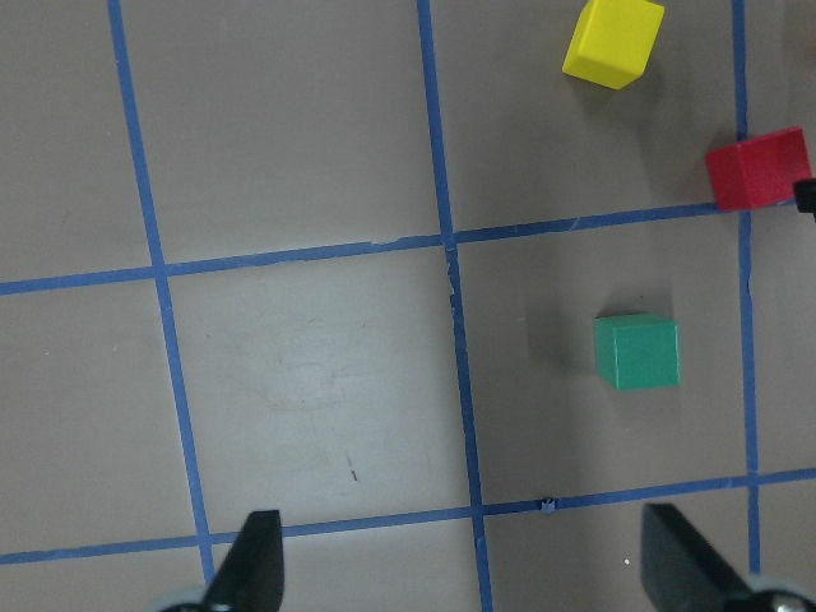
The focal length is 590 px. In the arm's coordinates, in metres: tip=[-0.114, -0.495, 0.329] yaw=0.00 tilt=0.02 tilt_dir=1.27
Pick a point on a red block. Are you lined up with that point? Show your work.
Red block: at (755, 172)
Where the gripper would land: (427, 339)
Offset right in the picture ≈ 0.239 m
Offset up in the picture ≈ 0.126 m
Picture right, in the arm's axes = (cos(yaw), sin(yaw)) = (cos(0.00), sin(0.00)) = (1.000, 0.000)
Picture up, in the arm's axes = (-sin(yaw), cos(yaw)) = (0.000, 1.000)
Move = offset right · picture right + offset up · picture up = 0.239 · (1.000, 0.000) + 0.126 · (0.000, 1.000) = (0.239, 0.126) m
Target = tip + move = (-0.114, -0.495) + (0.239, 0.126) = (0.125, -0.369) m
Distance to move = √(0.239² + 0.126²) = 0.270 m
Lined up (within 0.02 m)? 0.270 ≥ 0.02, so no
